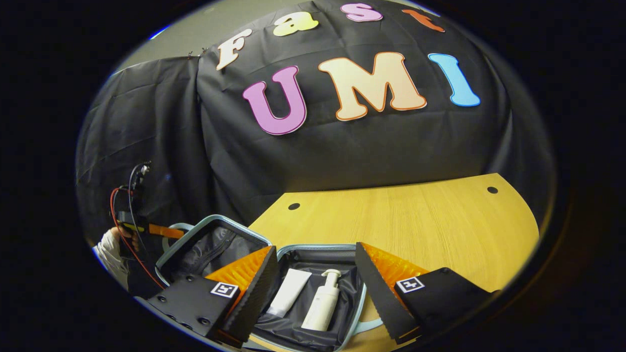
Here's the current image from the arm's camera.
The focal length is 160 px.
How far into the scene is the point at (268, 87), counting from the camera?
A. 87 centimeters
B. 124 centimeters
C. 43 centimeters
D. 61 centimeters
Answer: D
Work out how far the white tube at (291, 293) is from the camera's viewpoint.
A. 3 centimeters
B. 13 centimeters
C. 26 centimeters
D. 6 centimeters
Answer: C
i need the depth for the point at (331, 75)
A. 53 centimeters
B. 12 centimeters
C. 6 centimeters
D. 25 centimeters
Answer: A
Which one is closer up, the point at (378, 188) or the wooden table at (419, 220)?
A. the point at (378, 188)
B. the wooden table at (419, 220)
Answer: B
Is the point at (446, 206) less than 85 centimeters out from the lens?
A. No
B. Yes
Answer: B
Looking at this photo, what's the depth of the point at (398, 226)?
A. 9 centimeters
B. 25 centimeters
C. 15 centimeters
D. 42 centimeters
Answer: D
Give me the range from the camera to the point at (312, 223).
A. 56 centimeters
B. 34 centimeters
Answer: A
